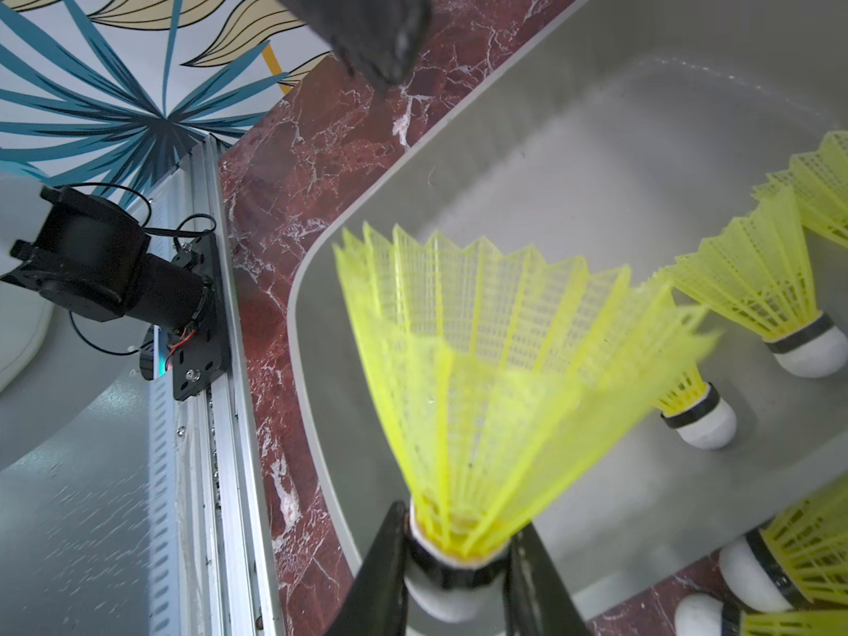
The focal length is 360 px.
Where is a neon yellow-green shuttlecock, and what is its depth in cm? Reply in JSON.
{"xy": [745, 274], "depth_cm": 16.1}
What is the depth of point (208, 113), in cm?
55.0
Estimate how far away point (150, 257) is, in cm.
35.3
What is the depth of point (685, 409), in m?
0.168
